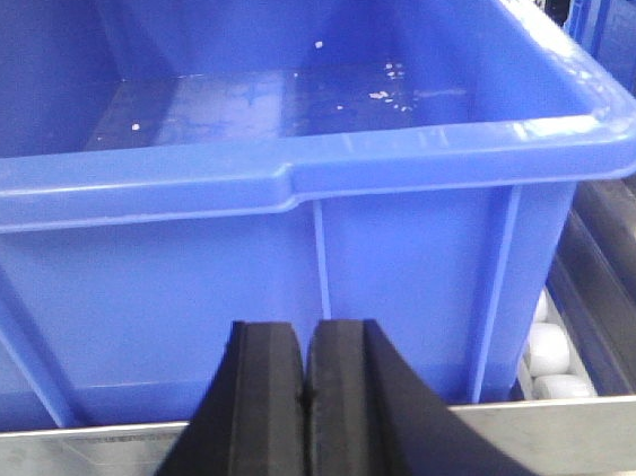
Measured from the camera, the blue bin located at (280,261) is 21 cm away.
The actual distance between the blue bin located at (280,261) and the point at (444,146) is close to 7 cm.
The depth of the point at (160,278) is 22 cm.
